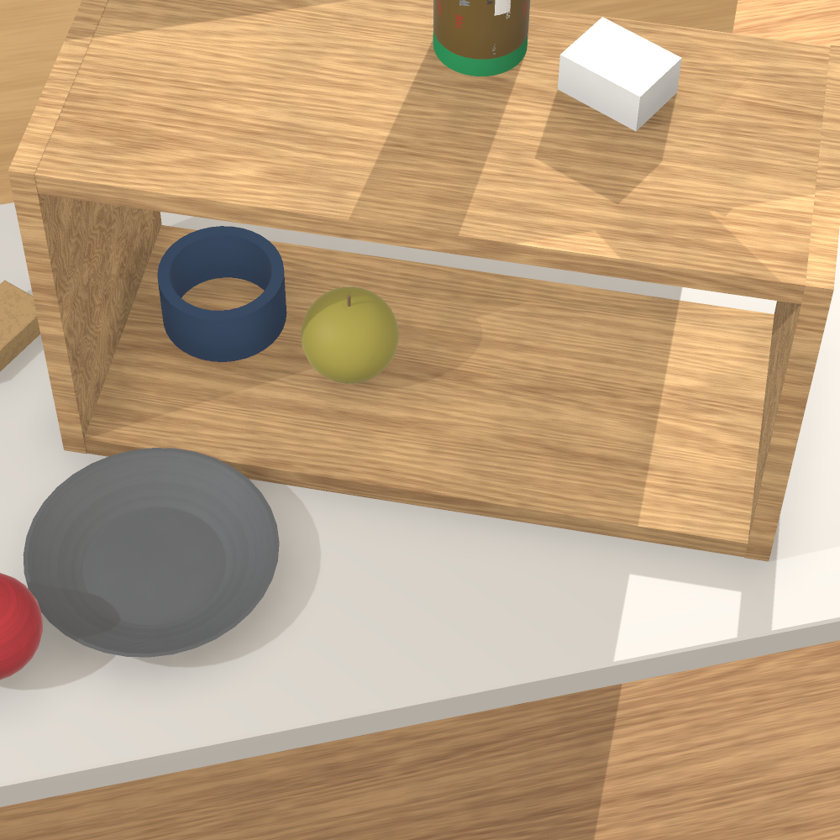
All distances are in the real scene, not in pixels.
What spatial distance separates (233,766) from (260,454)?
2.494 ft

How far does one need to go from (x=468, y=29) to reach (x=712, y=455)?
37.4 centimetres

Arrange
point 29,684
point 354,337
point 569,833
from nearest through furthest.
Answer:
point 29,684 < point 354,337 < point 569,833

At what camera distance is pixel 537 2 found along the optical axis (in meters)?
2.032

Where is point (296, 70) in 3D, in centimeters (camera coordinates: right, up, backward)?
(-8.1, 22.9, -140.3)

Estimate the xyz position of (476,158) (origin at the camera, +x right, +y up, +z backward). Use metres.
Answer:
(0.036, 0.165, -1.354)

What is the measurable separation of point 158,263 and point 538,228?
44.0cm

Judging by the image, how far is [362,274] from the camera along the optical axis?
1.655m

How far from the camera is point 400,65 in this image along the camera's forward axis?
1.407 meters

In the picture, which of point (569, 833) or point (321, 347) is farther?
point (569, 833)

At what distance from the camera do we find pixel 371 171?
1.345 meters

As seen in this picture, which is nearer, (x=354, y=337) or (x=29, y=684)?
(x=29, y=684)

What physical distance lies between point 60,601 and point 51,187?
296 millimetres

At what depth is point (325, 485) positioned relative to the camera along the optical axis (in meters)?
1.541

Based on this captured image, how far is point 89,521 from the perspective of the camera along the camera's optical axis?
1.518 metres

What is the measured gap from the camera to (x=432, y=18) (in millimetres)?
1435

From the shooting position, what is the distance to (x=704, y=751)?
7.345 feet
